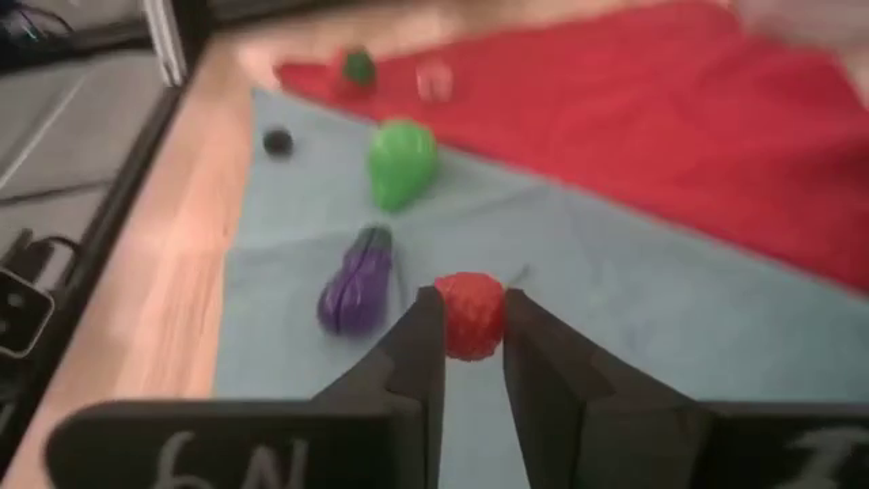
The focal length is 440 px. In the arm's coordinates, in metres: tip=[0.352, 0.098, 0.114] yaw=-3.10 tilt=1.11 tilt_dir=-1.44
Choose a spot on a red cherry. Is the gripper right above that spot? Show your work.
Red cherry: pixel (471, 291)
Where the gripper would land: (476, 317)
Error right in the picture ~ 0.000 m
Error up in the picture ~ 0.000 m
Picture right, in the arm's axes = (cos(yaw), sin(yaw)) = (cos(-3.10), sin(-3.10)) = (-0.999, -0.042)
Picture up, in the arm's axes = (-sin(yaw), cos(yaw)) = (0.042, -0.999)
Move = error right * picture right + error up * picture up = 0.000 * (-0.999, -0.042) + 0.000 * (0.042, -0.999) = (0.000, 0.000) m
Target = tip + move = (0.352, 0.098) + (0.000, 0.000) = (0.352, 0.098) m
Distance to move = sqrt(0.000**2 + 0.000**2) = 0.000 m
Lined up (within 0.02 m)? 0.000 < 0.02, so yes
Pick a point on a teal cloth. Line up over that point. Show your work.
Teal cloth: pixel (731, 325)
Where the gripper would land: (476, 317)
Error right in the picture ~ 0.120 m
Error up in the picture ~ 0.058 m
Picture right, in the arm's axes = (cos(yaw), sin(yaw)) = (cos(-3.10), sin(-3.10)) = (-0.999, -0.042)
Picture up, in the arm's axes = (-sin(yaw), cos(yaw)) = (0.042, -0.999)
Move = error right * picture right + error up * picture up = 0.120 * (-0.999, -0.042) + 0.058 * (0.042, -0.999) = (-0.117, -0.063) m
Target = tip + move = (0.352, 0.098) + (-0.117, -0.063) = (0.235, 0.035) m
Distance to move = sqrt((-0.117)**2 + (-0.063)**2) = 0.133 m
Already lined up (within 0.02 m)? 0.133 >= 0.02, so no
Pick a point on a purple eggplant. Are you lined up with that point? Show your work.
Purple eggplant: pixel (350, 306)
Where the gripper would land: (476, 317)
Error right in the picture ~ -0.070 m
Error up in the picture ~ 0.069 m
Picture right, in the arm's axes = (cos(yaw), sin(yaw)) = (cos(-3.10), sin(-3.10)) = (-0.999, -0.042)
Picture up, in the arm's axes = (-sin(yaw), cos(yaw)) = (0.042, -0.999)
Move = error right * picture right + error up * picture up = -0.070 * (-0.999, -0.042) + 0.069 * (0.042, -0.999) = (0.073, -0.066) m
Target = tip + move = (0.352, 0.098) + (0.073, -0.066) = (0.425, 0.032) m
Distance to move = sqrt(0.073**2 + (-0.066)**2) = 0.098 m
Lined up (within 0.02 m)? 0.098 >= 0.02, so no
